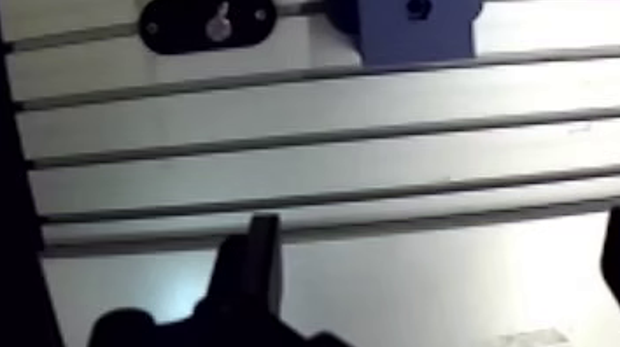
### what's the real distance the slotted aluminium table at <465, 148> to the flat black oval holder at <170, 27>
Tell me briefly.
Best guess: 24.5 cm.

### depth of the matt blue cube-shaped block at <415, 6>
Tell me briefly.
Close to 42.9 cm.

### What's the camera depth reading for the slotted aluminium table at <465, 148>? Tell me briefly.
Maybe 52.0 cm.

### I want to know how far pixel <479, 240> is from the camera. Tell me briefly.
53.5 cm or so.

